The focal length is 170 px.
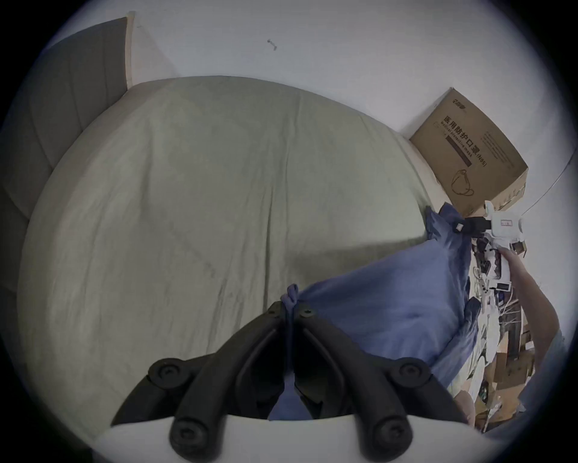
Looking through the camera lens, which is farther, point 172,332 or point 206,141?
point 206,141

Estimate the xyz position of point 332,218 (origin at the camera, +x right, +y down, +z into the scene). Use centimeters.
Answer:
(6.5, -2.0, 24.9)

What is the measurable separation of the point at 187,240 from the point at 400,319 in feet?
1.004

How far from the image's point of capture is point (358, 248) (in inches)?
9.48

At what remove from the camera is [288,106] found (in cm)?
40.5

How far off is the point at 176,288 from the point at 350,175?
13.45 inches

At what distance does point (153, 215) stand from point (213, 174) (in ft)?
0.333

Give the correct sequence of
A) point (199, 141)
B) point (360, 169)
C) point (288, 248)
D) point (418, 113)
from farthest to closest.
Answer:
point (418, 113), point (360, 169), point (199, 141), point (288, 248)

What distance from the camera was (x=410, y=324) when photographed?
0.202 m

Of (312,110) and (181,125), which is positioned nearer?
(181,125)

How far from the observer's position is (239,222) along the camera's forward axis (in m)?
0.201

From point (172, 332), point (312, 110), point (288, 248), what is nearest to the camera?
point (172, 332)

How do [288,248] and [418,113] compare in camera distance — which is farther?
[418,113]

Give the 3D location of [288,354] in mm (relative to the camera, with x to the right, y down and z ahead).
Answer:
(-1, 74, 87)

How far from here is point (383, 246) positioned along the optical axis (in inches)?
10.27

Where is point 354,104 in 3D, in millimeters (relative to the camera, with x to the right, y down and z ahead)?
(308, -606, 628)

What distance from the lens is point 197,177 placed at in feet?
0.690

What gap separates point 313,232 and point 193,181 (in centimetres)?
17.9

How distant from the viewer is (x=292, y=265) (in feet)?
0.646

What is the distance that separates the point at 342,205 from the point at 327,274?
0.406ft

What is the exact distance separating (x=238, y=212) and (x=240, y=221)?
12mm

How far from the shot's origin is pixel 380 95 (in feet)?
1.872

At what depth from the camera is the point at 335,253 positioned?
0.733ft
